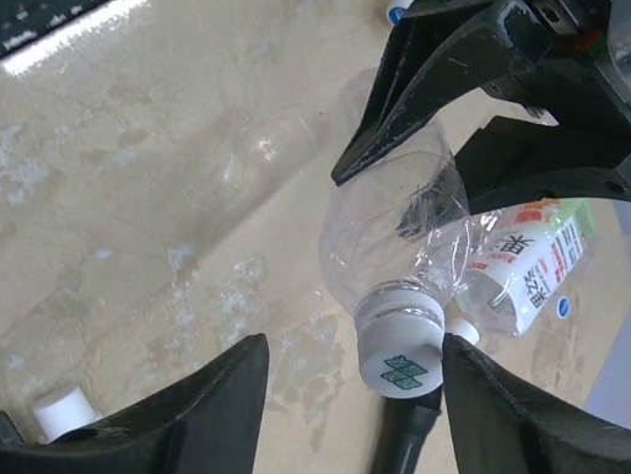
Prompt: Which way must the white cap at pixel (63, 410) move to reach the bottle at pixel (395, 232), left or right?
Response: right

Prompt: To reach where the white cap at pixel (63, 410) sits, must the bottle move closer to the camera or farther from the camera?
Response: farther

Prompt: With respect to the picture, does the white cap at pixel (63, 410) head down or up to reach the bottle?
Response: up

